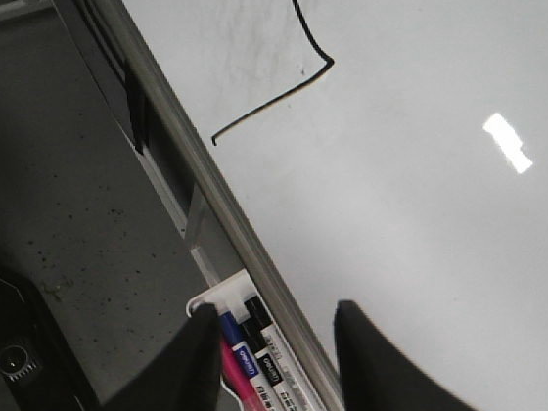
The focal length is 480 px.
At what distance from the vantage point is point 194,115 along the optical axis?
33.2 centimetres

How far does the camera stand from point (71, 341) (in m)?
1.030

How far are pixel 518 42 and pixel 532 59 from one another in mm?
10

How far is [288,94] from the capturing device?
292 millimetres

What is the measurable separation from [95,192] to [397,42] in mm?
1017

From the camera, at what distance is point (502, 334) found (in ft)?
0.813

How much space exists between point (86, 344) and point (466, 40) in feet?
3.320

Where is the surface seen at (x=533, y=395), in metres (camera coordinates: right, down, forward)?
(0.133, 0.097, 0.245)

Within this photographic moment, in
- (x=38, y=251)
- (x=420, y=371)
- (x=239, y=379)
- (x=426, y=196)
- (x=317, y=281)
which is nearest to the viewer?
(x=420, y=371)

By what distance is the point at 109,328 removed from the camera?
105.6 centimetres

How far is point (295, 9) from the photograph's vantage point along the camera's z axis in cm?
28.2

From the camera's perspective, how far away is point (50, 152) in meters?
1.154

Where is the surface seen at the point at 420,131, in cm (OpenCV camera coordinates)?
(7.8, -3.9, 25.4)

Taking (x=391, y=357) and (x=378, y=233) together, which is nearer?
(x=391, y=357)

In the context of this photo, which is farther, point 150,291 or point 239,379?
point 150,291

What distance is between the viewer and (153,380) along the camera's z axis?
0.261 feet

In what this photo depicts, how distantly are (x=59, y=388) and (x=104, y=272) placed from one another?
274mm

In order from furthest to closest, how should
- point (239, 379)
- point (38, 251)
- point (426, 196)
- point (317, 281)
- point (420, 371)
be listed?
point (38, 251), point (239, 379), point (317, 281), point (426, 196), point (420, 371)

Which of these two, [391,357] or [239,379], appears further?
[239,379]

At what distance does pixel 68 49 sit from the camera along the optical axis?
1242mm

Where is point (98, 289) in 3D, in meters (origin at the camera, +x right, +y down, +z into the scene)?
(-0.390, 0.186, 1.077)

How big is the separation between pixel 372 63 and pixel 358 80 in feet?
0.039

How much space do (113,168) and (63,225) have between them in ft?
0.572
